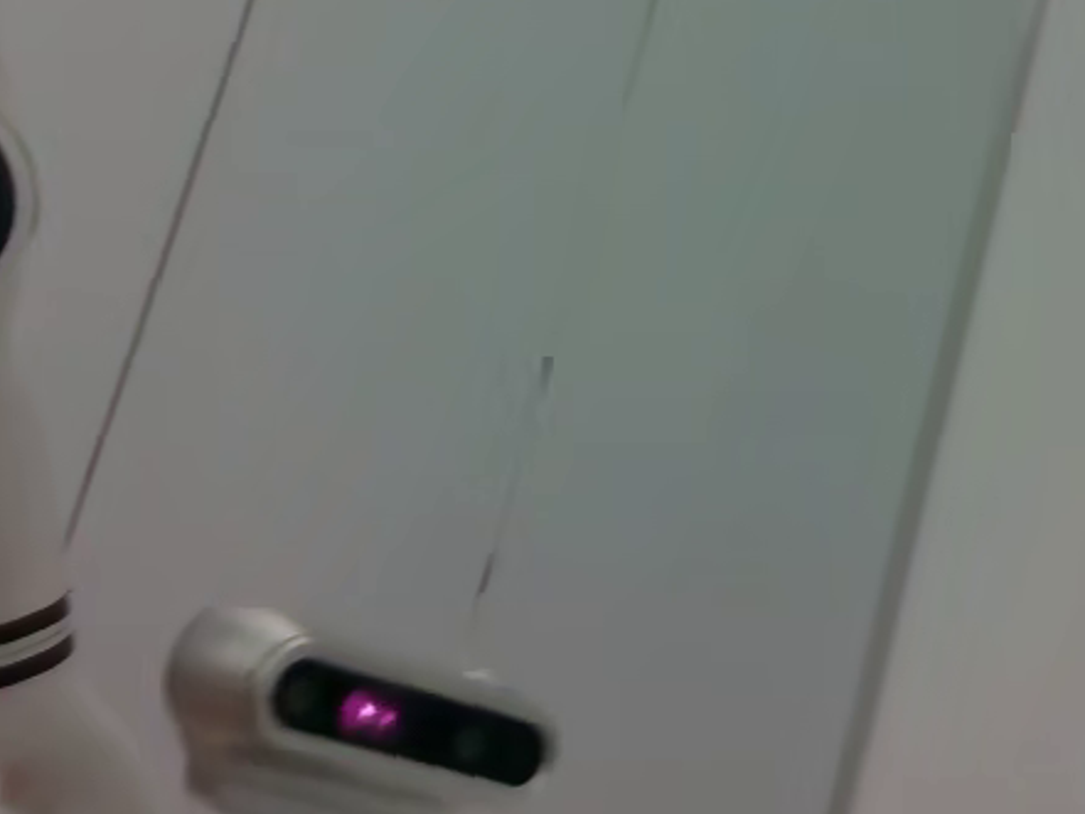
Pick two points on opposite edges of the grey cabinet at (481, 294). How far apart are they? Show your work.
True span ≈ 71.0 cm
Edges: (191, 202), (929, 436)
Apparent span = √((929 − 191)² + (436 − 202)²) = 774 px
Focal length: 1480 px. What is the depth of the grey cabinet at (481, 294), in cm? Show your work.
Distance = focal length × true span / apparent span = 1480 × 71.0 / 774 = 135.8 cm
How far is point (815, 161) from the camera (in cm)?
140.5
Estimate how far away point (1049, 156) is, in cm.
129.0
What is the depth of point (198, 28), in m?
1.376
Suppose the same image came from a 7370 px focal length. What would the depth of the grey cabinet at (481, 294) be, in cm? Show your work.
Distance = focal length × true span / apparent span = 7370 × 71.0 / 774 = 676.1 cm
